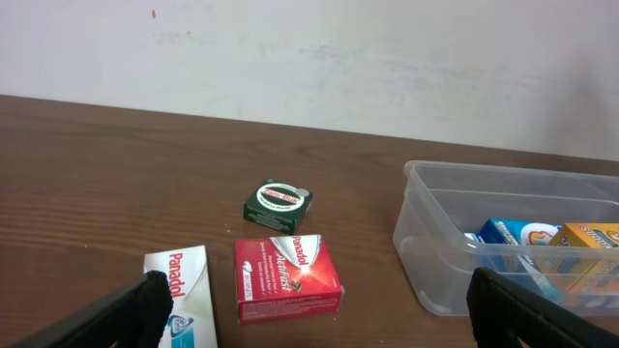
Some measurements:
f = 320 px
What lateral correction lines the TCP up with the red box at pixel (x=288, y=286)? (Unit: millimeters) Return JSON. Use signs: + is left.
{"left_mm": 19}

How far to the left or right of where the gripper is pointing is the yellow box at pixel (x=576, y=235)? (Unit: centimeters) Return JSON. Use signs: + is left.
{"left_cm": -24.7}

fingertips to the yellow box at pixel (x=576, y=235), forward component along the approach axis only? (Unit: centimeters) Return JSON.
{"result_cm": 16.5}

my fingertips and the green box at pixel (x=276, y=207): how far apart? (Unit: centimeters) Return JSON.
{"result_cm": 26.4}

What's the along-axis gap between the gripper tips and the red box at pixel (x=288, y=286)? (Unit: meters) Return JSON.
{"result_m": 0.123}

